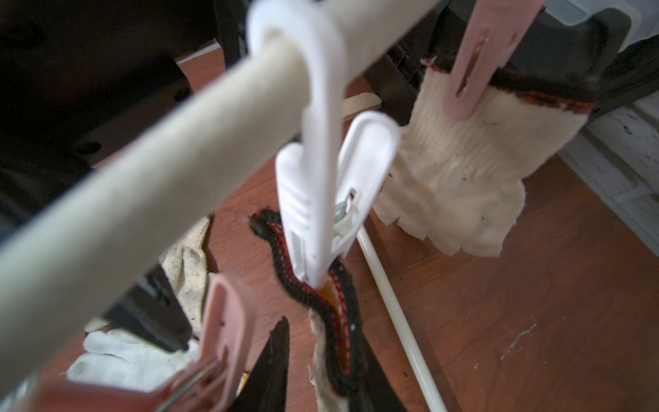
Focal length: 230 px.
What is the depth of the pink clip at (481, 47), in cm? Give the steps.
Real size ≈ 2.1 cm
Opposite edges: (463, 36), (505, 63)
Size in the image = √((505 − 463)² + (63 − 36)²) = 50 px
Distance from the camera = focal length × real size ÷ size in the image = 230 × 2.1 ÷ 50 = 9.7 cm
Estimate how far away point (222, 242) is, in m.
0.308
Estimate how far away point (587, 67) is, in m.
0.158
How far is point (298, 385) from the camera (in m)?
0.238
